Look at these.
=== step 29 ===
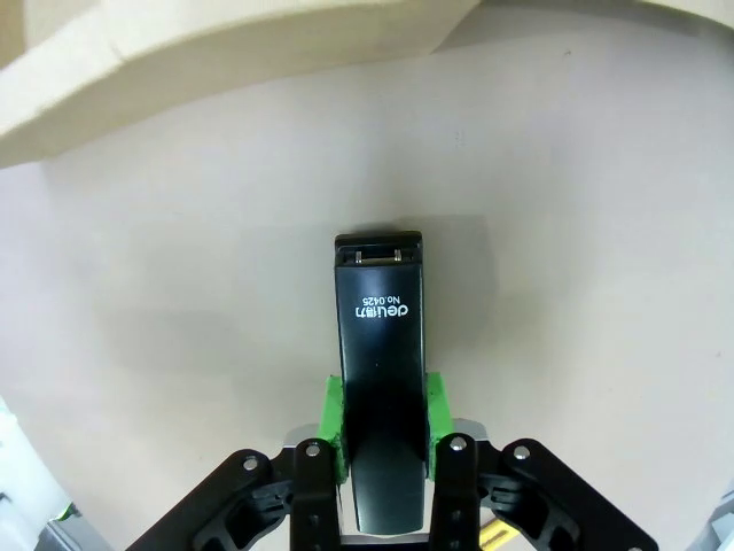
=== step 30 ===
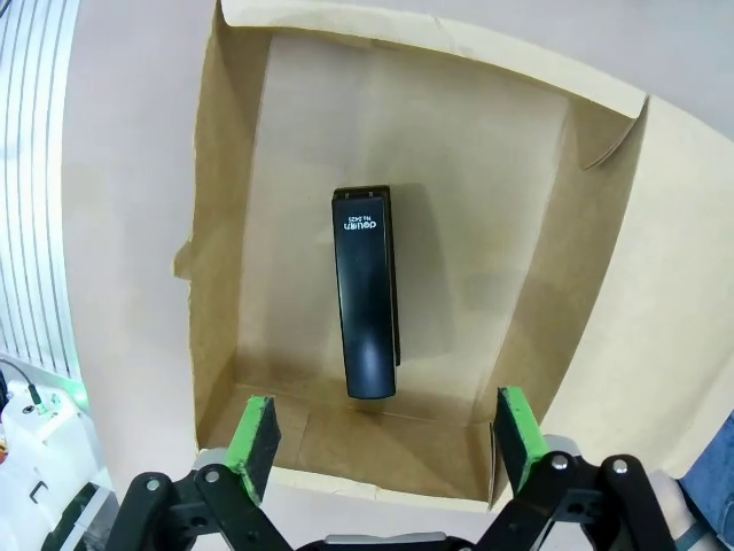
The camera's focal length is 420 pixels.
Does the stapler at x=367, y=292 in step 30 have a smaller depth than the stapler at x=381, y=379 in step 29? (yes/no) No.
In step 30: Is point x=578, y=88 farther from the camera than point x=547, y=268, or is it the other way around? Point x=547, y=268.
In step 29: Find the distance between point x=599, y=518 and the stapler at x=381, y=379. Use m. 0.078 m.
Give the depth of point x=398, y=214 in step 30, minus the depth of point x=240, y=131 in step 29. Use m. 0.093 m.
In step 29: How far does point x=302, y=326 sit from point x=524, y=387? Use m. 0.113 m.
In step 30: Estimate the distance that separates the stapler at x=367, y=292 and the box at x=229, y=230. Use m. 0.085 m.
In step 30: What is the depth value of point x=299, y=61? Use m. 0.214 m.
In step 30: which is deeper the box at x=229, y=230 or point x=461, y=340 Point x=461, y=340.
